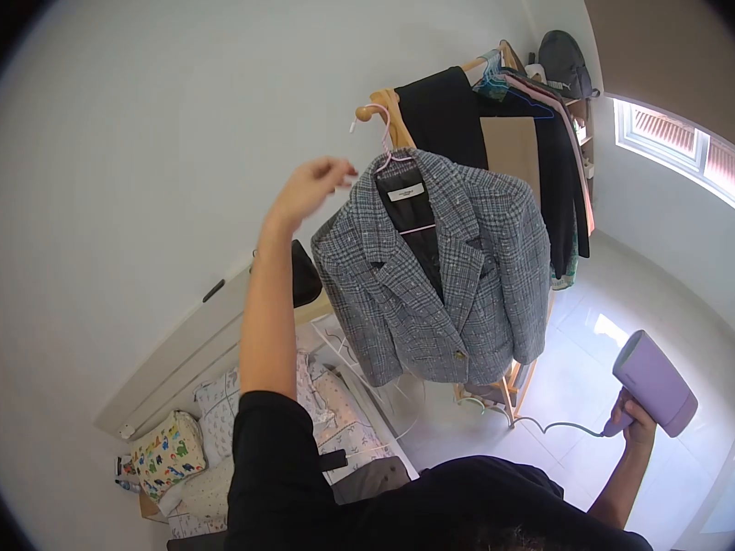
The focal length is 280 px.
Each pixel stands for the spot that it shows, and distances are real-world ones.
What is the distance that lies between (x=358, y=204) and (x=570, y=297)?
194.6 centimetres

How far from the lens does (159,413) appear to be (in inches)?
42.14

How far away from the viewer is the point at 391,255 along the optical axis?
1.551 feet

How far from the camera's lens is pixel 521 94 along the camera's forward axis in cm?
62.2

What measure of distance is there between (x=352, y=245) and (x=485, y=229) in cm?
22.4

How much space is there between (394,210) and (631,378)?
1.415 feet

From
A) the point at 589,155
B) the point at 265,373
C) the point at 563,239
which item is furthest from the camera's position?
the point at 589,155

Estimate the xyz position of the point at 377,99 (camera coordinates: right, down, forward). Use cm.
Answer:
(1.0, -24.4, 33.5)

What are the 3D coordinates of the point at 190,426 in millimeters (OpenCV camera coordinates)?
(-943, 774, 1107)

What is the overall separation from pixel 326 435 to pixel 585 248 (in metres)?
1.31

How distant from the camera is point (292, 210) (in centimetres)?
38.5

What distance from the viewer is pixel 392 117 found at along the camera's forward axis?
1.149ft

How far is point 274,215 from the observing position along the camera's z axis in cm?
38.1

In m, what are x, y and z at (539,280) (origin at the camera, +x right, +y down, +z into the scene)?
(0.351, 0.007, 0.502)

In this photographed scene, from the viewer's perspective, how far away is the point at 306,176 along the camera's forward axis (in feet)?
1.30

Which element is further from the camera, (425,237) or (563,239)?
(563,239)

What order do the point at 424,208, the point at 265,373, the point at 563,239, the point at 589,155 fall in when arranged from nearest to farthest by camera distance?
1. the point at 265,373
2. the point at 424,208
3. the point at 563,239
4. the point at 589,155

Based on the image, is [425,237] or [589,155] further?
[589,155]

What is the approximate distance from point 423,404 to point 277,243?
1441 mm

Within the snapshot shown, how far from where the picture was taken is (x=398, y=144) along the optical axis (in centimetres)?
38.0

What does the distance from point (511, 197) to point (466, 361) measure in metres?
0.48

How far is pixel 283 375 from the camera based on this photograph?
34.2 cm
